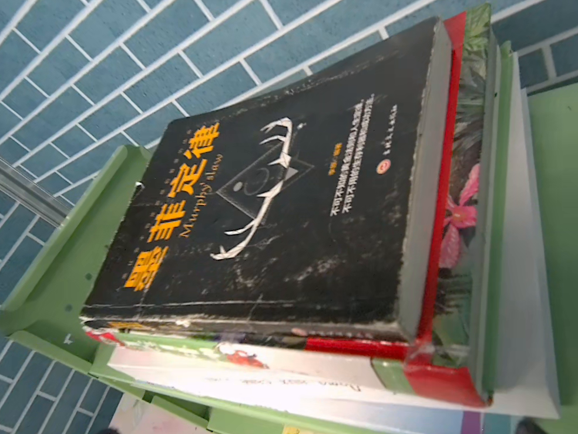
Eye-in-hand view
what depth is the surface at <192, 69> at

48.1 cm

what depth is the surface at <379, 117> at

17.8 cm

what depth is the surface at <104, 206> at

39.3 cm

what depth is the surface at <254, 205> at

20.6 cm

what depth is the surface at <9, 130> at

67.9 cm

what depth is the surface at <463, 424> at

15.4 cm

